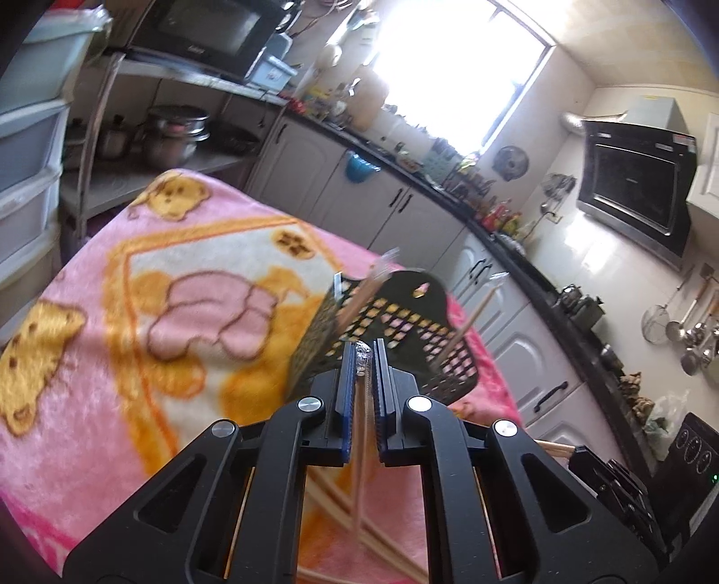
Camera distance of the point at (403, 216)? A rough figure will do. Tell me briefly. Depth: 1.5 meters.
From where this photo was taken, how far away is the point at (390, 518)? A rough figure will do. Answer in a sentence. The camera is 0.2 meters from the point at (390, 518).
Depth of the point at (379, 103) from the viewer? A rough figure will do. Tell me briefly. Somewhere near 1.7 meters.
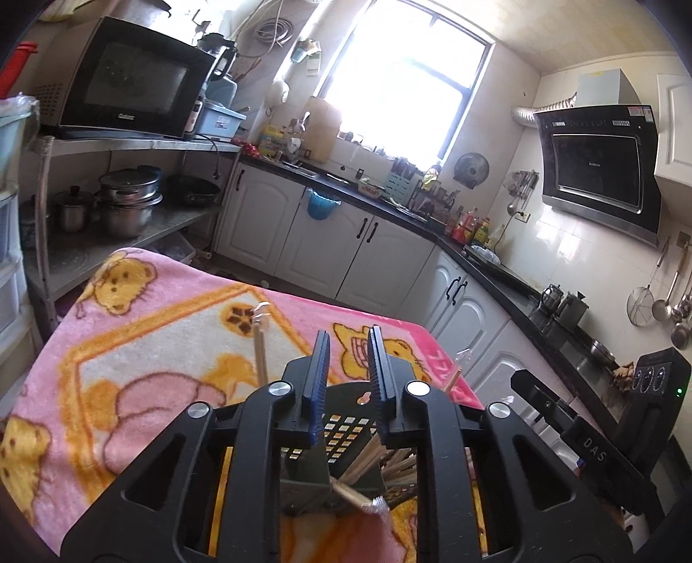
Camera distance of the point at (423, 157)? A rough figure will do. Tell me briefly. Depth: 1.9 meters.
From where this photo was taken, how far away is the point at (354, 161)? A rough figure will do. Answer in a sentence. The camera is 1.9 meters from the point at (354, 161).
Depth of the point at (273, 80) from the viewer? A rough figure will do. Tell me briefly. Somewhere near 1.3 meters.
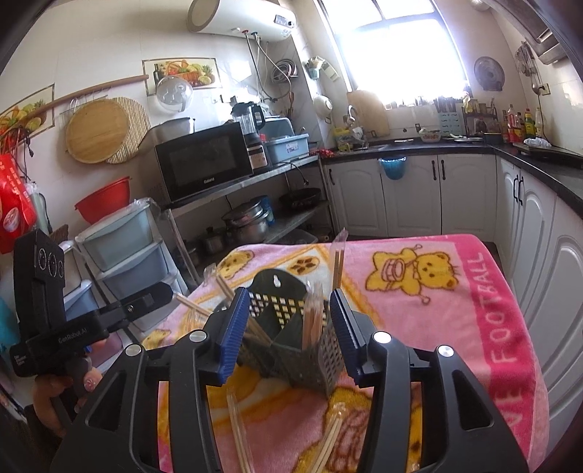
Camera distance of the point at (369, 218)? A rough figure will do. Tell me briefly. Depth: 1.6 meters.
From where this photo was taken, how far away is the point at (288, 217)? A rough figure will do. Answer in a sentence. The camera is 1.5 meters from the point at (288, 217).
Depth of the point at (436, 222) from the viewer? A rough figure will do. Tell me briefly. Somewhere near 1.3 meters.
